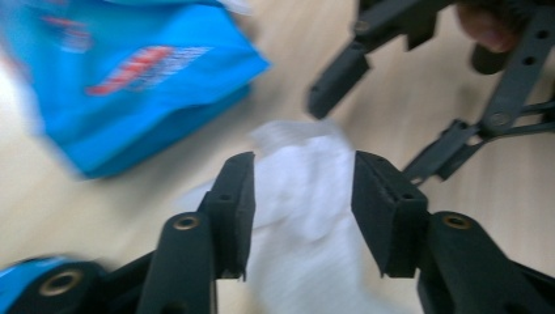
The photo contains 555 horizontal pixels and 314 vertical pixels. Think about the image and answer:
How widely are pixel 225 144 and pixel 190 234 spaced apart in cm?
11.2

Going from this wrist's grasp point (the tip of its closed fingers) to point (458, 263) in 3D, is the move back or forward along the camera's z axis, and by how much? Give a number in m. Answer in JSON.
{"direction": "back", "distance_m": 0.064}

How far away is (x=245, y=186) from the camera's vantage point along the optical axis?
0.278 ft

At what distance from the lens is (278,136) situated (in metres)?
0.178

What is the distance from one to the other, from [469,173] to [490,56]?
7.4 centimetres

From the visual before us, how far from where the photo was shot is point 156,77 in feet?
0.453

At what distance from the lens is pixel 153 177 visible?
0.521 feet

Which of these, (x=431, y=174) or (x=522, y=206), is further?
(x=522, y=206)

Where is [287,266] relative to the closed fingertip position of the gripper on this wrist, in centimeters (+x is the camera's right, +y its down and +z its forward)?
(-0.5, 4.8, 3.0)

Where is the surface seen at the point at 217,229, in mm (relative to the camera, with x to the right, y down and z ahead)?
(-15, 19, 73)

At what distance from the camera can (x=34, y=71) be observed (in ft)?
0.416

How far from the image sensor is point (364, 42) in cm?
13.3

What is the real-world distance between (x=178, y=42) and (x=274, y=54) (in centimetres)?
8.8

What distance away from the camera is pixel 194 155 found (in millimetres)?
168

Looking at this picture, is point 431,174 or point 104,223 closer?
point 431,174

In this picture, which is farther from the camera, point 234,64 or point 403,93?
point 403,93

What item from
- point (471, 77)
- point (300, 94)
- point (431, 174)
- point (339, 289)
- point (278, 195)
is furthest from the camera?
point (471, 77)

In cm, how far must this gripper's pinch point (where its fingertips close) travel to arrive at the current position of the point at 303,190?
5.2

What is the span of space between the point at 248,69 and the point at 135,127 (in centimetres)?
6.6

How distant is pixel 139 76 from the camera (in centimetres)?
13.4

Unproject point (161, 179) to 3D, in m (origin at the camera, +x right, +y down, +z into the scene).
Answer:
(-0.065, 0.013, 0.159)

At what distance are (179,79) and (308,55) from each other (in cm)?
11.5

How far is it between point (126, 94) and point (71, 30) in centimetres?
3.8

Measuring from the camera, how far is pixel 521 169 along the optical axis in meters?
0.188

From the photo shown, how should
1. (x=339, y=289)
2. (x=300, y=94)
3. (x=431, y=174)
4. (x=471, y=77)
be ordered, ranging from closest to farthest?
(x=431, y=174) → (x=339, y=289) → (x=300, y=94) → (x=471, y=77)

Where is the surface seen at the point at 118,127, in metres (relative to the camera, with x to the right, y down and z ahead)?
(-0.070, -0.013, 0.125)

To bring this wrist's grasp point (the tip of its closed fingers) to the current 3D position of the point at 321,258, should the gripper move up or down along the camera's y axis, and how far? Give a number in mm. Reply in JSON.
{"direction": "down", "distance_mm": 45}
